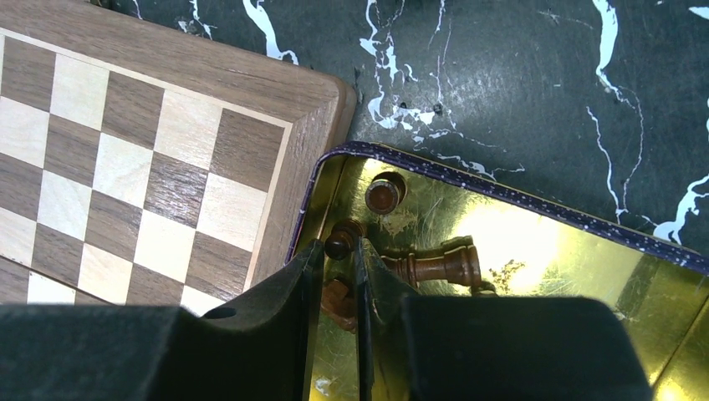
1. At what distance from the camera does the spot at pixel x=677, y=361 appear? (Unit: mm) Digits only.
157
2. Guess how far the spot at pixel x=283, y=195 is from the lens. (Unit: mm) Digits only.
162
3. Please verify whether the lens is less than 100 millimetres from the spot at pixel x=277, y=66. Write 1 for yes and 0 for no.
0
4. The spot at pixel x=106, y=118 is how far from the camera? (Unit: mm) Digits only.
174
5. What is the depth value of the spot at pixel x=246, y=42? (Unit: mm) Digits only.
179
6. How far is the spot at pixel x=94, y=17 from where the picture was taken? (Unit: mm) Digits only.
167
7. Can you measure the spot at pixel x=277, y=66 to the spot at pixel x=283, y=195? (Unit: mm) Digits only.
56
